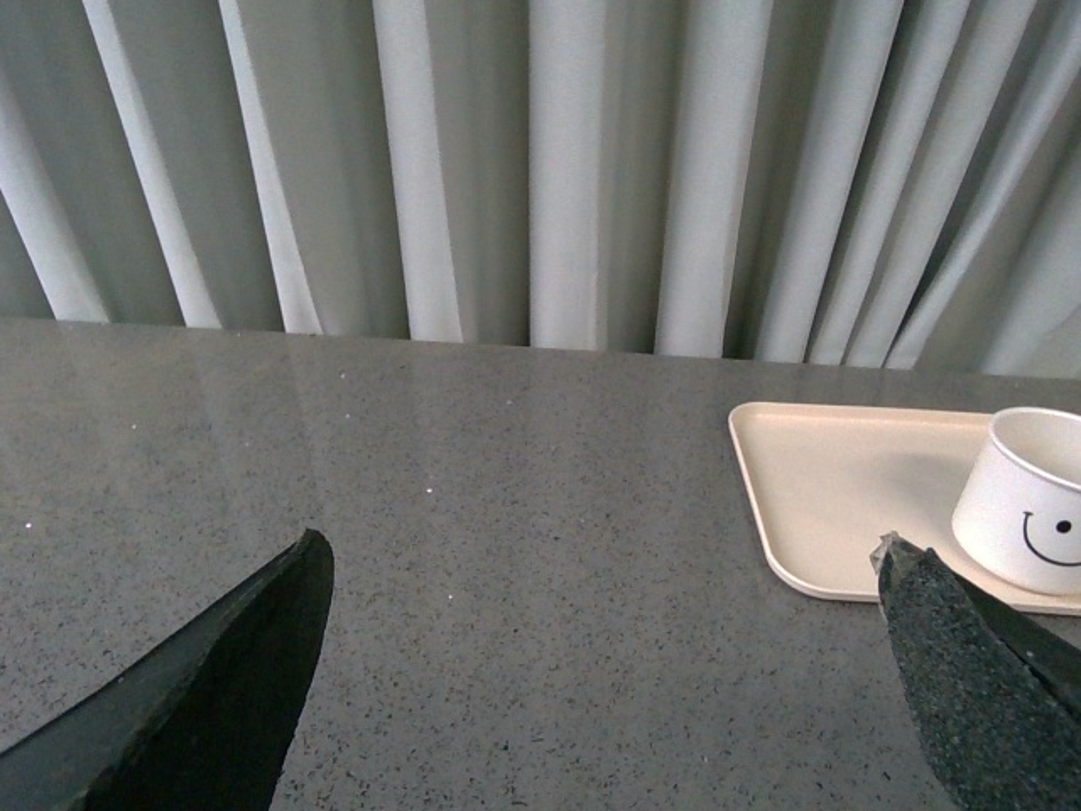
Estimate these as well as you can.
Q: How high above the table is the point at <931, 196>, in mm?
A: ~172 mm
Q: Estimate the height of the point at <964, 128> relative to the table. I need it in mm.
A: ~227 mm
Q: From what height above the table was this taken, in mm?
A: ~304 mm
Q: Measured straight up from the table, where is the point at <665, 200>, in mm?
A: ~152 mm
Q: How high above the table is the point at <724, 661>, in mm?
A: ~0 mm
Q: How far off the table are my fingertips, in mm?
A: ~233 mm
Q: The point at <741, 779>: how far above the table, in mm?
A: ~0 mm
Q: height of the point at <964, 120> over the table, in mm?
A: ~233 mm
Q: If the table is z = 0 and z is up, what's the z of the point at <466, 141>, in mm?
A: ~203 mm
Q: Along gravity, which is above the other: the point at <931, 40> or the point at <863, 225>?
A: the point at <931, 40>
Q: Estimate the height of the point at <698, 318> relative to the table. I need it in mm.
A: ~43 mm
